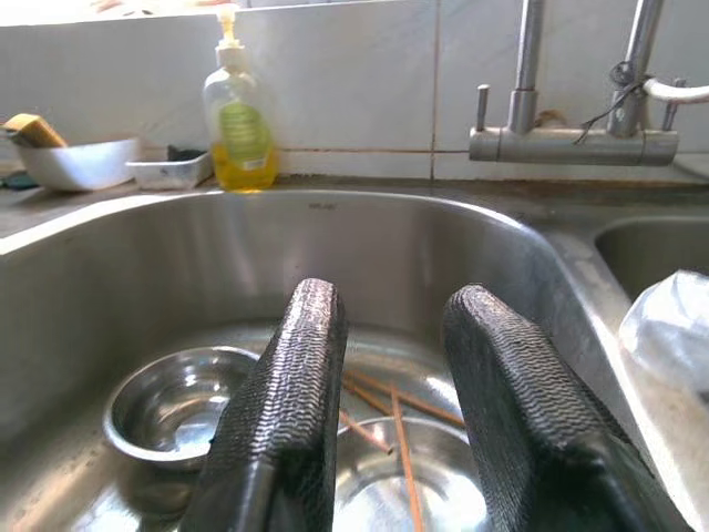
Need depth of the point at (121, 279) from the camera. 46.0 cm
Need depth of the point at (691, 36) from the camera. 40.8 cm
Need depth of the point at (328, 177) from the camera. 53.8 cm
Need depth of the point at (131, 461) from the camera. 39.8 cm
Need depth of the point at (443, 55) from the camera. 46.4 cm
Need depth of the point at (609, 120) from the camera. 36.3 cm
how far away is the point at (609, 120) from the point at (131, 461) 50.1 cm
